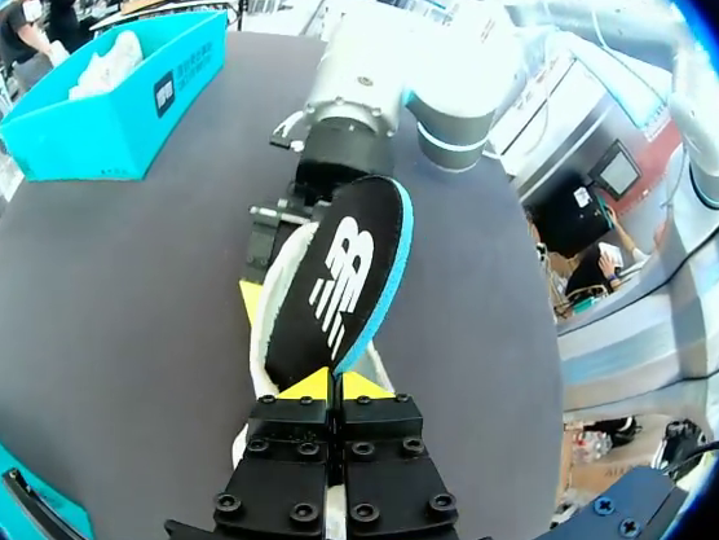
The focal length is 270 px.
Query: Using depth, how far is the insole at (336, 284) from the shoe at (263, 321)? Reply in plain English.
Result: roughly 7.6 cm
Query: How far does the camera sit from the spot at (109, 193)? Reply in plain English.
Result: Maybe 23.2 cm.
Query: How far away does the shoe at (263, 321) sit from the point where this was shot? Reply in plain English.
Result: That's 17.2 cm.
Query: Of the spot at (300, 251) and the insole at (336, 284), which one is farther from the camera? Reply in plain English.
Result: Probably the spot at (300, 251).
